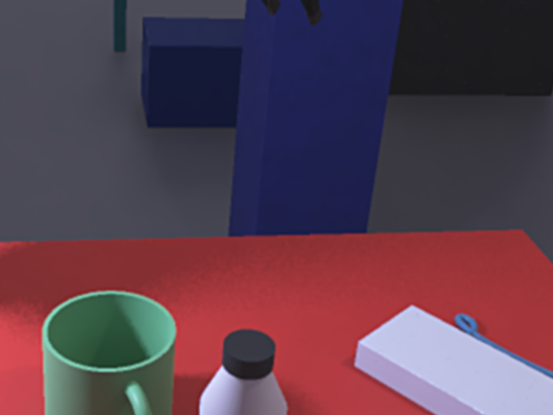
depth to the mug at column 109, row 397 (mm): 580
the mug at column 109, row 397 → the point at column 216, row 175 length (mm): 1910
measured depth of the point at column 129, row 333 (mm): 663
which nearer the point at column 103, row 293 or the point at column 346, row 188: point at column 103, row 293
